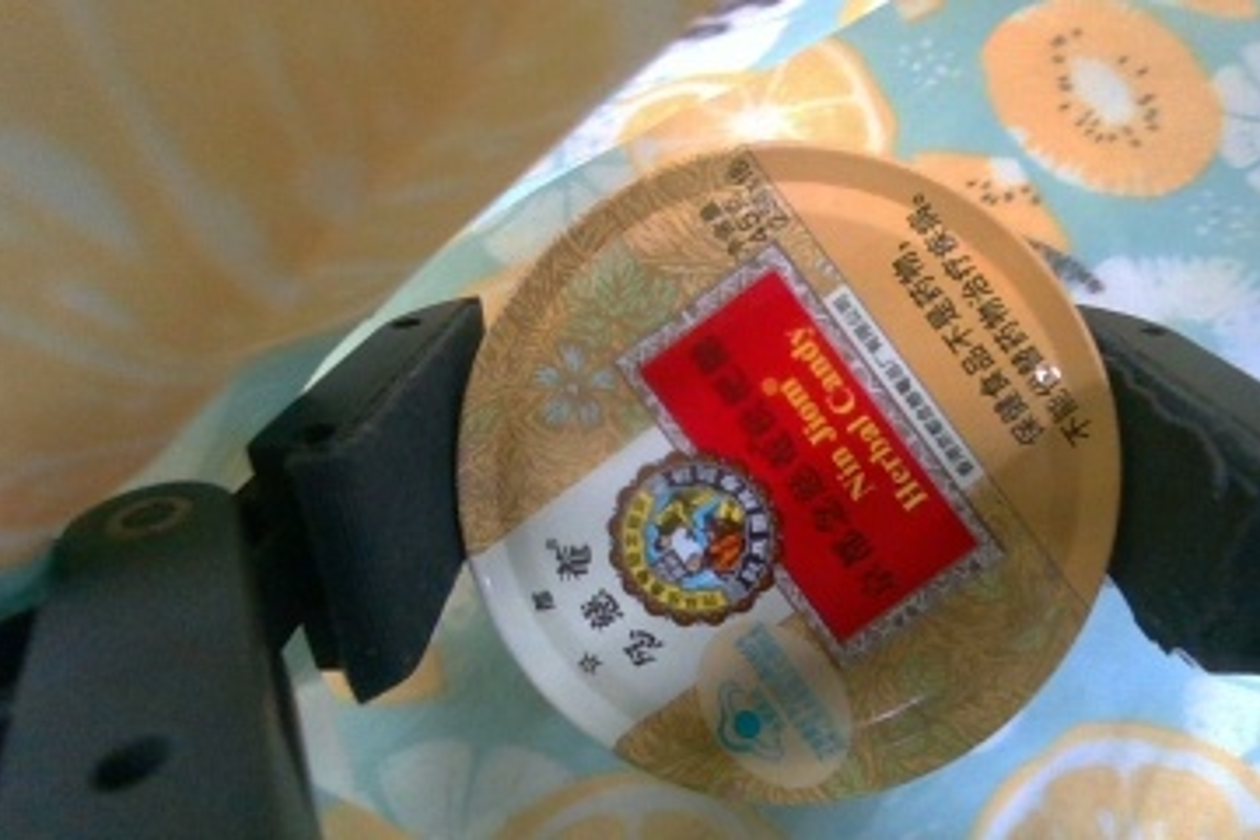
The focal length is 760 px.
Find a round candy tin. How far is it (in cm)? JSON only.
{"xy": [792, 439], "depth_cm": 7.3}
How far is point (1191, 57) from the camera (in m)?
0.152
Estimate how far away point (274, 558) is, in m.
0.067
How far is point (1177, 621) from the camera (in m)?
0.072
